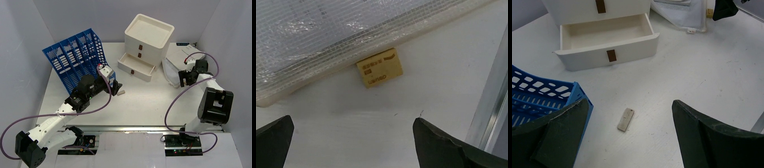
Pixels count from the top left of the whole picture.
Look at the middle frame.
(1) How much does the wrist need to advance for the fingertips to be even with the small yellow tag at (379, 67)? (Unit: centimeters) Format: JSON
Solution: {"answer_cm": 4.5}
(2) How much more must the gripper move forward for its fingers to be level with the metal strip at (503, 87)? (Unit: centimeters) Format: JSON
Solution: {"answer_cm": 6.0}
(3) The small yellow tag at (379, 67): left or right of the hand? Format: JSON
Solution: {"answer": "right"}
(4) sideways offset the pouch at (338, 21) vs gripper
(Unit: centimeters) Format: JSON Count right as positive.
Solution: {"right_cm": -1.1}
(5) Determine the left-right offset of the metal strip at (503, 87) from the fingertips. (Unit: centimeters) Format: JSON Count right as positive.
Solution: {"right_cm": 14.2}
